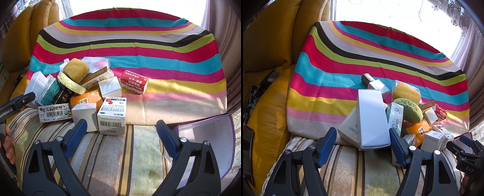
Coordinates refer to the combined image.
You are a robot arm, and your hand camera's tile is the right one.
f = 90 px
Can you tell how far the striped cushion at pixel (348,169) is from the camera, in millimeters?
112

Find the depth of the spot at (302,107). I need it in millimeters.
200

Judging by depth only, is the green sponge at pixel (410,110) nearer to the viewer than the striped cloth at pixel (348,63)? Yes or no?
Yes

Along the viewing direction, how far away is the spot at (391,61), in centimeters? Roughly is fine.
39

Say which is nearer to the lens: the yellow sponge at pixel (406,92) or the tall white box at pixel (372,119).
tall white box

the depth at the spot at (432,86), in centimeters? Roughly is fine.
34

